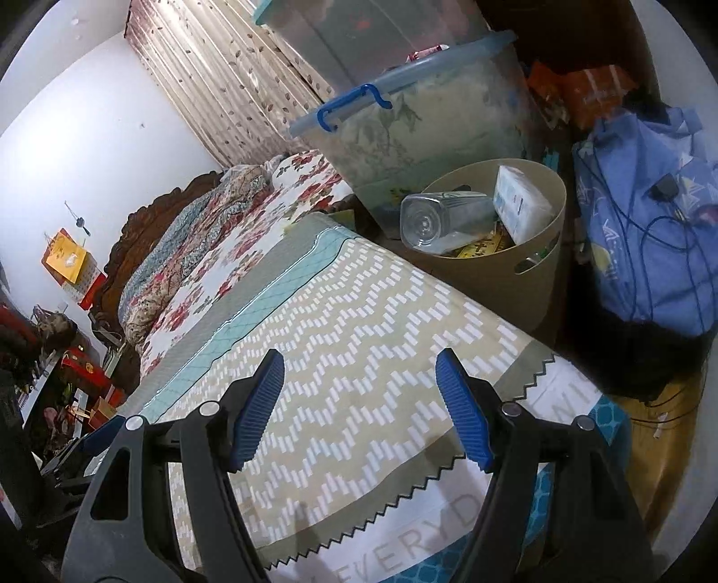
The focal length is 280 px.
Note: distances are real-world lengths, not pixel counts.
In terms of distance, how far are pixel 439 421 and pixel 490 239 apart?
0.798 feet

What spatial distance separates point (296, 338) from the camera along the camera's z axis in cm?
29.6

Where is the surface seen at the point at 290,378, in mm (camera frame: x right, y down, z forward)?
(-66, 87, 256)

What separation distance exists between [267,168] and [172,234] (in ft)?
3.258

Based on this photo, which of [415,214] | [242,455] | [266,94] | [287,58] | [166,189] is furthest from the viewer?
[166,189]

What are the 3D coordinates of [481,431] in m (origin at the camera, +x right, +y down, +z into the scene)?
(0.036, 0.042, 0.068)

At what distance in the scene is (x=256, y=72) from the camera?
1127 mm

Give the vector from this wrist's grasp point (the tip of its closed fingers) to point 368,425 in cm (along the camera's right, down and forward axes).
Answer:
(0.6, 6.0, 5.2)

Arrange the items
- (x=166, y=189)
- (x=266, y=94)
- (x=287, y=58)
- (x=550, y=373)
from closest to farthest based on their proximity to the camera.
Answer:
(x=550, y=373), (x=287, y=58), (x=266, y=94), (x=166, y=189)

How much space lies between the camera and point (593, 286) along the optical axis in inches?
13.40

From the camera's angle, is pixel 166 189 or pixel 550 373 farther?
pixel 166 189

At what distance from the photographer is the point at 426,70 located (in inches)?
11.29

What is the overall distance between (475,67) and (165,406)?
71.1cm

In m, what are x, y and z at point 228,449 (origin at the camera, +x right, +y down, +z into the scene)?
(-0.037, 0.045, 0.063)

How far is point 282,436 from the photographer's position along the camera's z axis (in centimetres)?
20.8

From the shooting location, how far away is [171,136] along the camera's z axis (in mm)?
1798

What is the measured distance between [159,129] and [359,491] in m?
2.850

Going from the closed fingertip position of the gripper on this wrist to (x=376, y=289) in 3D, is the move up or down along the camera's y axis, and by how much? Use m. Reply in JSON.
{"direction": "up", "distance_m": 0.037}

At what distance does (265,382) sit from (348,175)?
58.5 cm

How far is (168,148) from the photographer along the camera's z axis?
1.814m

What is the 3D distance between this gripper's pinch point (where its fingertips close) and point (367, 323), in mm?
127

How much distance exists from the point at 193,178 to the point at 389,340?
2.592 metres

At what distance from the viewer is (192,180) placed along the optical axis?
2043 mm

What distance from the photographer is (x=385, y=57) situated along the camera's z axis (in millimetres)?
364

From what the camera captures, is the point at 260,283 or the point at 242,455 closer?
the point at 242,455

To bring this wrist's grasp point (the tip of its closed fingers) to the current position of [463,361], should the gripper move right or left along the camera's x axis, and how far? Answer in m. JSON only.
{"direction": "right", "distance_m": 0.070}

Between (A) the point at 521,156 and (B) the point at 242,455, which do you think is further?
(A) the point at 521,156
